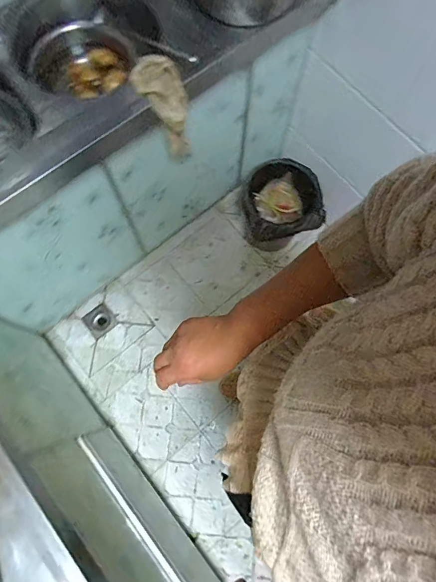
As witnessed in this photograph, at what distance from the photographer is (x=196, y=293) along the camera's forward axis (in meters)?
1.430

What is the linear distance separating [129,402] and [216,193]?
788mm

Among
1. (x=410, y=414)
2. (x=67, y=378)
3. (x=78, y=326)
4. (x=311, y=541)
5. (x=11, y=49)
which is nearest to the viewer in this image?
(x=410, y=414)

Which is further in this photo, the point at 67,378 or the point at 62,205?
the point at 67,378

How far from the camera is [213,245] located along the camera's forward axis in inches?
57.31

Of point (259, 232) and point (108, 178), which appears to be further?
point (259, 232)

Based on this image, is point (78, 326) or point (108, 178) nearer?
point (108, 178)

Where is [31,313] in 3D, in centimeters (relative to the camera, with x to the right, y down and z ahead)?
(-55.2, 6.6, 109.9)

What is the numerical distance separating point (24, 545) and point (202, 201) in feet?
3.326

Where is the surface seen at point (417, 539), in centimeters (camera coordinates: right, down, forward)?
(10.2, 12.7, 19.0)

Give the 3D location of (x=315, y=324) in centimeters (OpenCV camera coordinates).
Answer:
(12.0, 4.1, 45.9)

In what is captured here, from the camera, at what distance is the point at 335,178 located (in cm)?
124.5

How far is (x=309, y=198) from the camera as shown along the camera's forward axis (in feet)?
4.248

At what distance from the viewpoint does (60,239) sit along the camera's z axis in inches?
37.06

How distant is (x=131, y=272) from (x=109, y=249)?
0.403 feet

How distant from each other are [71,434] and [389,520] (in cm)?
86.0

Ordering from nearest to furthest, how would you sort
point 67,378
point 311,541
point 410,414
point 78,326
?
point 410,414 → point 311,541 → point 67,378 → point 78,326

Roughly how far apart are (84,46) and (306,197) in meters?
0.794

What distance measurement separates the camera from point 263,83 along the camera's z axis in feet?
3.420

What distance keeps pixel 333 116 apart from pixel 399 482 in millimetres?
1117

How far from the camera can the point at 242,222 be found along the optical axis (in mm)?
1459

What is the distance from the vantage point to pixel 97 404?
128.6 centimetres

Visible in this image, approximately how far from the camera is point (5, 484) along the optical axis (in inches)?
21.70
